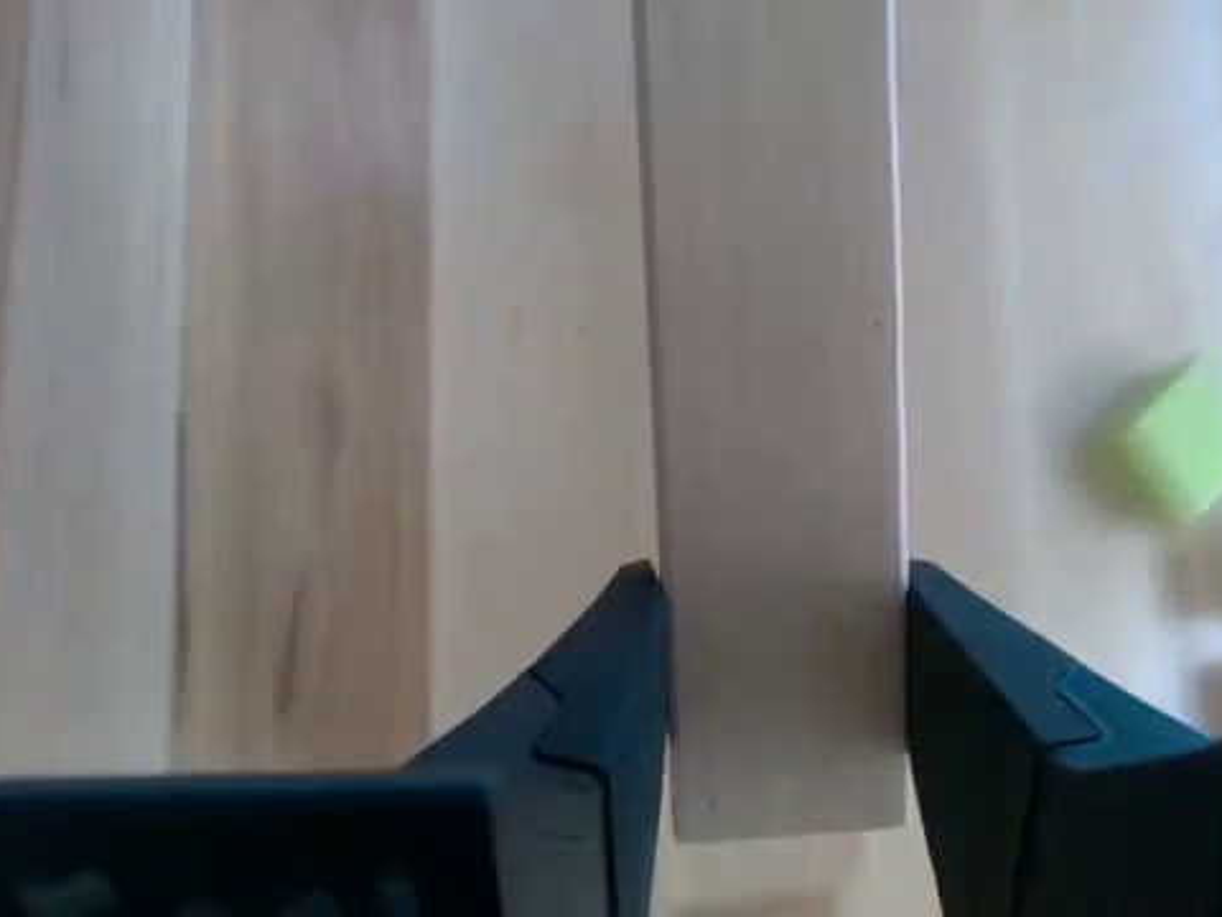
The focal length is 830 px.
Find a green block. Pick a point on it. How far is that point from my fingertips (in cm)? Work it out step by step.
Where the fingertips would meet: at (774, 600), depth ~ 10.9 cm
Green block: at (1169, 457), depth ~ 19.8 cm
Ahead = object depth - fingertip depth = 19.8 - 10.9 = 8.9 cm
Right of the fingertips ~ 10.4 cm
Down from the fingertips ~ -1.9 cm
Total distance = sqrt(ahead**2 + right**2 + down**2) = sqrt(8.9**2 + 10.4**2 + (-1.9)**2) = 13.8 cm
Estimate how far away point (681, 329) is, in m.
0.09
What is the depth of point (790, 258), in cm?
9.1
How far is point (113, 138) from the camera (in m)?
0.15
